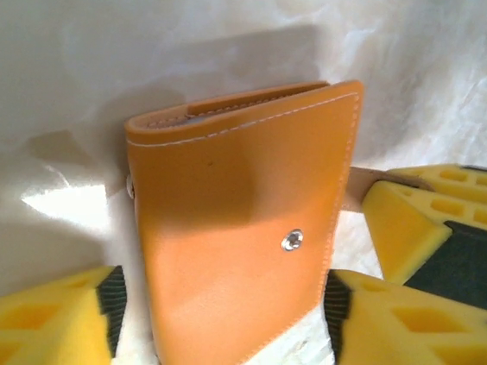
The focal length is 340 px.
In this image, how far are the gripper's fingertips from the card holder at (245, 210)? 2.1 cm
